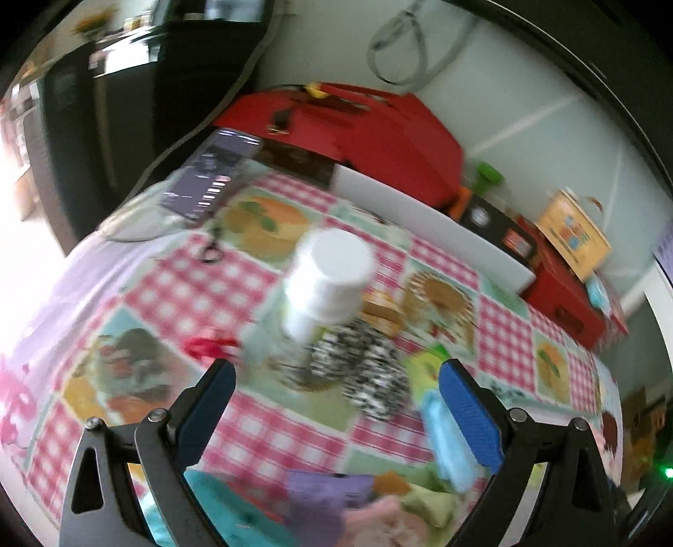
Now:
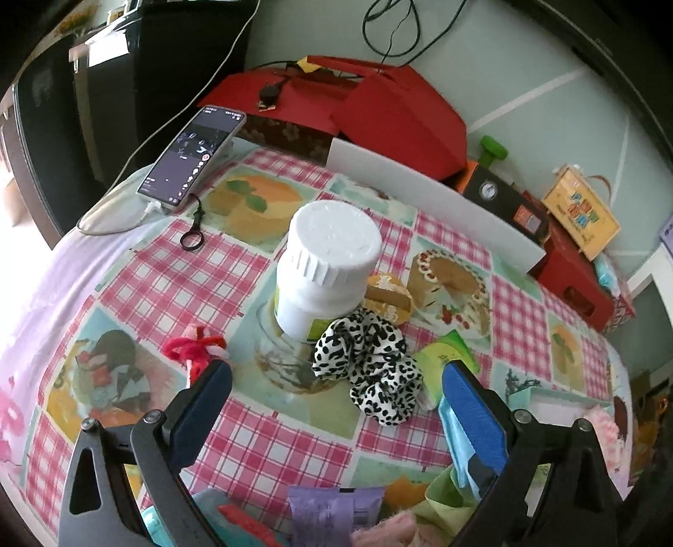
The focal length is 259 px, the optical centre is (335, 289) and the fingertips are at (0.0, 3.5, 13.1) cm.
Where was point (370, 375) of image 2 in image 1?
[365, 377]
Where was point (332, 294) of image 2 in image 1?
[333, 307]
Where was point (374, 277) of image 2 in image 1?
[369, 294]
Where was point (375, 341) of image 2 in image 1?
[370, 347]
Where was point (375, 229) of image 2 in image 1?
[371, 252]
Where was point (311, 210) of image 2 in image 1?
[315, 234]
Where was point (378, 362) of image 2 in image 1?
[372, 365]
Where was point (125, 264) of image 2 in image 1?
[147, 271]
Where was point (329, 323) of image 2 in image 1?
[330, 330]
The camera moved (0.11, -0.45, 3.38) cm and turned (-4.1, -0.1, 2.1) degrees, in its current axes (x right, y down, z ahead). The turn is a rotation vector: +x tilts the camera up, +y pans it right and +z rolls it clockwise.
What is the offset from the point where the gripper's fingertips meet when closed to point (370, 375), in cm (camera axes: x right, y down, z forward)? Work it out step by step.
Match in image 1: (365, 377)
Lens distortion: small
Corrected for the turn = (365, 377) rotated by (4.1, 0.1, -2.1) degrees = (368, 356)
Shift in y = 356 − 375 = -19 px
Pixels from centre = 356 − 289 = 67 px
Depth = (focal length × move down − pixels from centre × move ahead) ÷ shift = (259 × (-0.45) − 67 × 3.38) ÷ (-19) = (-116.55 − 226.46) ÷ (-19) = -343.01 ÷ (-19) = 18.1 cm
Right of the camera ≈ 2.5 cm
Down from the camera ≈ 6.3 cm
From the fingertips = (right, down, depth) − fingertips = (2.5, 6.3, 18.1) − (0.0, 3.5, 13.1) = (2.5, 2.8, 5.0) cm
Between the fingers? no
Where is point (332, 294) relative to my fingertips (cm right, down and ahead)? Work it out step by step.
Match in image 1: (333, 307)
Lens distortion: small
Corrected for the turn = (333, 307) rotated by (4.1, 0.1, -2.1) degrees = (334, 288)
Shift in y = 288 − 294 = -6 px, too small to triangulate
Depth ≈ 14.2 cm
Right of the camera = (x − centre x) × depth ÷ focal length = (332 − 335) × 14.2 ÷ 259 = -0.2 cm
Down from the camera = (y − centre y) × depth ÷ focal length = (294 − 289) × 14.2 ÷ 259 = 0.3 cm
From the fingertips = (right, down, depth) − fingertips = (-0.2, 0.3, 14.2) − (0.0, 3.5, 13.1) = (-0.2, -3.2, 1.1) cm
Between the fingers? no
